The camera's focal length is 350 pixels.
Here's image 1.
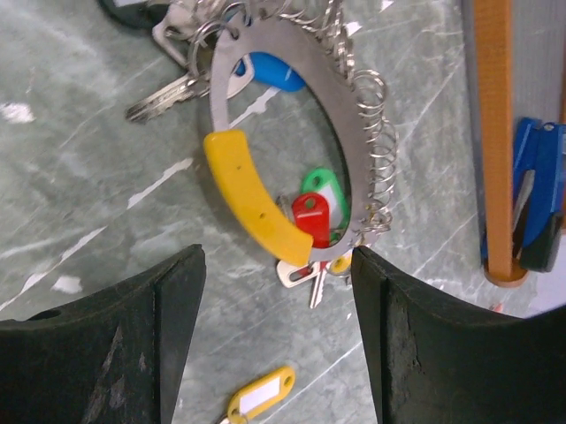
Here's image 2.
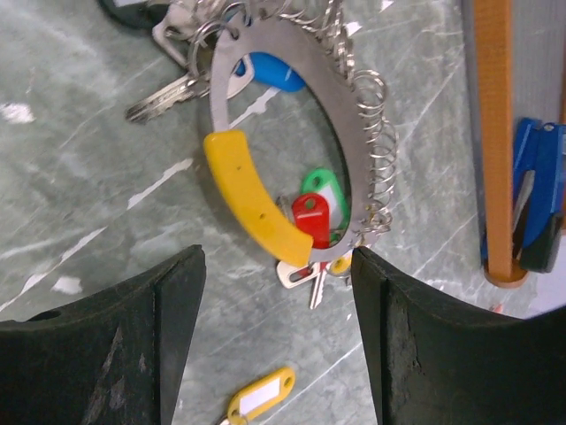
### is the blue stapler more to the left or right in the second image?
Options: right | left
right

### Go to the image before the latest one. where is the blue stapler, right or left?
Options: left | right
right

